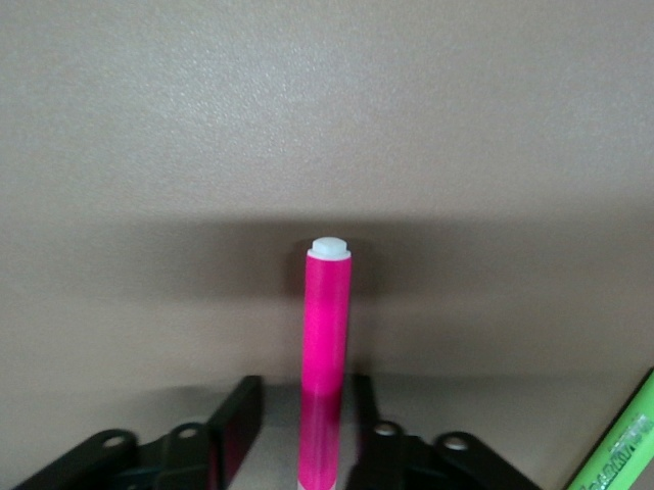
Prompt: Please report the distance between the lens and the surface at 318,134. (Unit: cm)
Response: 12.9 centimetres

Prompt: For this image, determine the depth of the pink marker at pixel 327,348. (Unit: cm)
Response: 12.8 centimetres

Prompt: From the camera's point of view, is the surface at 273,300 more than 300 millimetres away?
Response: no

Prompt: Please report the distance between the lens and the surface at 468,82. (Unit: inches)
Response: 5.1 inches

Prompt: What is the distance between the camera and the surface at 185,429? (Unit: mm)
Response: 117 millimetres

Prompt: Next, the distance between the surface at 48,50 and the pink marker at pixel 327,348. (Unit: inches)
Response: 4.9 inches

